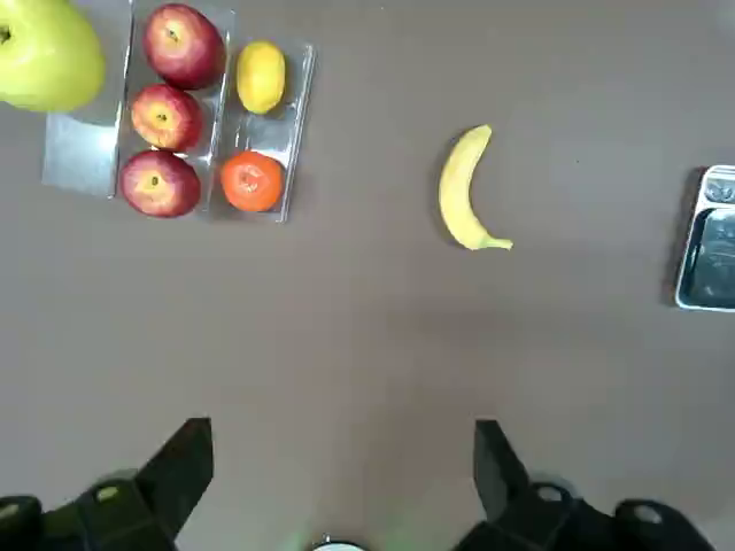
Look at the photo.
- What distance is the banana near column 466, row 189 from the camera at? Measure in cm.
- ~60.8 centimeters
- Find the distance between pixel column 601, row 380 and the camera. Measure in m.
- ~0.683 meters
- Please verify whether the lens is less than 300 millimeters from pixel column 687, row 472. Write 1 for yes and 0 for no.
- 0
